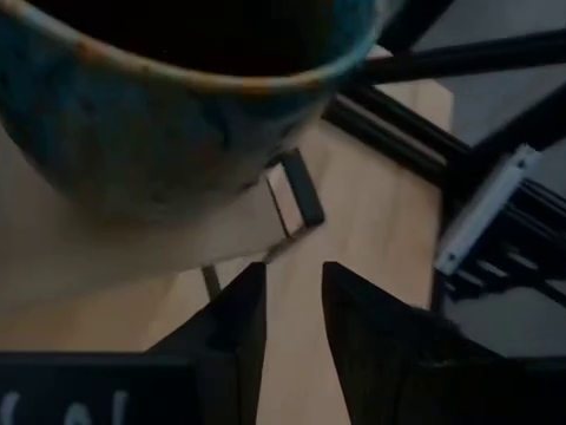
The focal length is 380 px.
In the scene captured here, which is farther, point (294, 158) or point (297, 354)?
point (297, 354)

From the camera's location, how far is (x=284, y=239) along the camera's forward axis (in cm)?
19.0

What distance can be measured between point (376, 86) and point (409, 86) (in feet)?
0.201

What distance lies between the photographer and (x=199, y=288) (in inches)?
12.22

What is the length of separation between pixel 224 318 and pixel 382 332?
0.029 metres

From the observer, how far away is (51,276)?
0.141 meters

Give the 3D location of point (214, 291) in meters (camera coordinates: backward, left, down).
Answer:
(-0.314, 0.058, 0.065)

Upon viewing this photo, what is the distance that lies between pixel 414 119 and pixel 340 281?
1.439ft

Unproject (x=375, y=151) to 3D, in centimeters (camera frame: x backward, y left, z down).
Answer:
(-46.5, -11.1, -7.3)

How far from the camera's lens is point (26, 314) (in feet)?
0.827

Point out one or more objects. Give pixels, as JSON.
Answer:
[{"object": "dark mug", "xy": [179, 106]}]

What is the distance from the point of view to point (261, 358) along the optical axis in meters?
0.094

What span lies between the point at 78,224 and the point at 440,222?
41.2 cm

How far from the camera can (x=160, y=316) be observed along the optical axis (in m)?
0.289

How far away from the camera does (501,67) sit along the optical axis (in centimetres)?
33.6

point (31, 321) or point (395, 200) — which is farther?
point (395, 200)

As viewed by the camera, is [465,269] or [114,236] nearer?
[114,236]

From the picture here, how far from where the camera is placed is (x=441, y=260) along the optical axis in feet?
1.406
